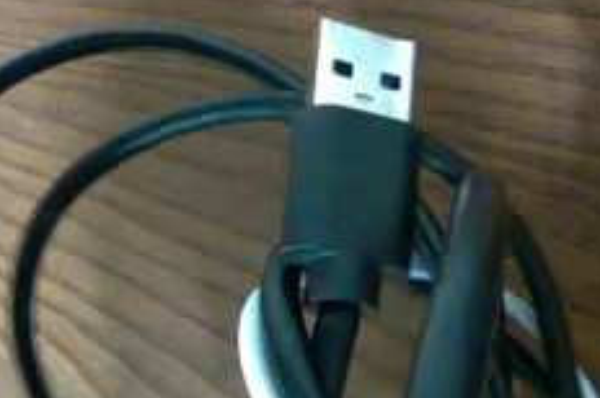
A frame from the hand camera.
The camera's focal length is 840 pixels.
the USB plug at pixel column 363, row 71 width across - 0.017 metres.
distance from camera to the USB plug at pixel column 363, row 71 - 0.120 metres.
